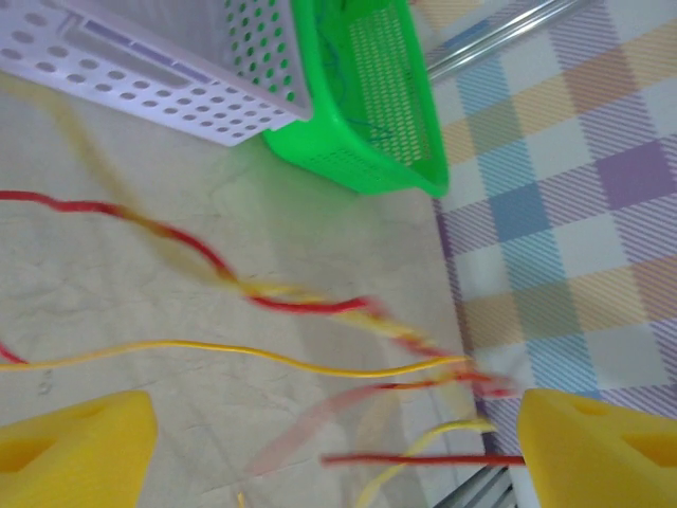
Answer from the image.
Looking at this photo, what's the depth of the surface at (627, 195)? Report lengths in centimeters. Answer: 63.9
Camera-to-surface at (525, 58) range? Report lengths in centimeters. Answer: 75.8
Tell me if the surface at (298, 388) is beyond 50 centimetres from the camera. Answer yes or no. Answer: no
